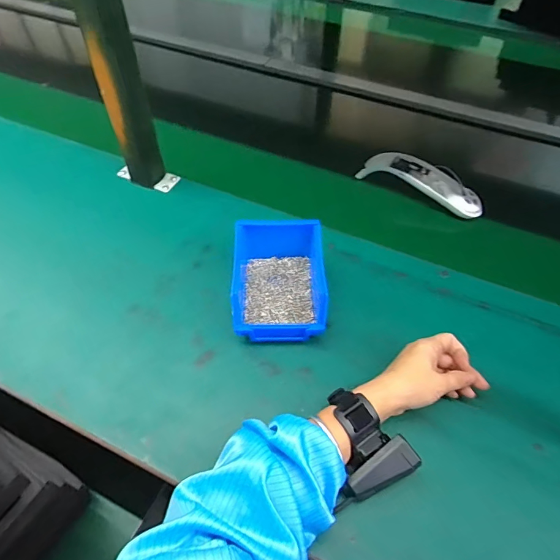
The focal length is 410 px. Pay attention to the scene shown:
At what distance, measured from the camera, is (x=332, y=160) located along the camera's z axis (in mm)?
1536

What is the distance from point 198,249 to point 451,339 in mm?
344

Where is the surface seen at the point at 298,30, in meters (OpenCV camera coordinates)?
(0.072, -0.985, 1.635)

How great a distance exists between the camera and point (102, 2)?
18.23 inches

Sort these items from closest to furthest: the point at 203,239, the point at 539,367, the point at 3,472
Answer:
the point at 3,472 < the point at 539,367 < the point at 203,239

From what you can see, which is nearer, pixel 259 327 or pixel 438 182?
pixel 259 327

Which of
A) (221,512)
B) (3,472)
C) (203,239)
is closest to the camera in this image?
(221,512)

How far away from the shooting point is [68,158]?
68.8 cm

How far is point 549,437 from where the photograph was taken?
446mm

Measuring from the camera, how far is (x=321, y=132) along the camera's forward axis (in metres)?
1.444

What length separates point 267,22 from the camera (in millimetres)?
1606

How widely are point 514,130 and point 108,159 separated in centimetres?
76.8

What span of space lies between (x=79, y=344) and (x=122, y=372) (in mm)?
65

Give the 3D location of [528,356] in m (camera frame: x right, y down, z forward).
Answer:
(0.305, 0.094, 0.508)

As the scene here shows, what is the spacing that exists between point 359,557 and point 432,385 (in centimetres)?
17.4

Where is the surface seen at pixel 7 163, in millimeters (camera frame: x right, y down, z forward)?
(-452, -194, 686)

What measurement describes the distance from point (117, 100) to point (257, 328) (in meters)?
0.357

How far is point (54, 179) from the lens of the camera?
66.0 cm

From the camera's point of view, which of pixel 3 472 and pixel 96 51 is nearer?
pixel 3 472

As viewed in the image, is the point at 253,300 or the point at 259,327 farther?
the point at 253,300

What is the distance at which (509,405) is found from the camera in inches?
18.29

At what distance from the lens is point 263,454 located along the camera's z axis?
0.345 meters

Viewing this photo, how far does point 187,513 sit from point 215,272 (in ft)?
0.985
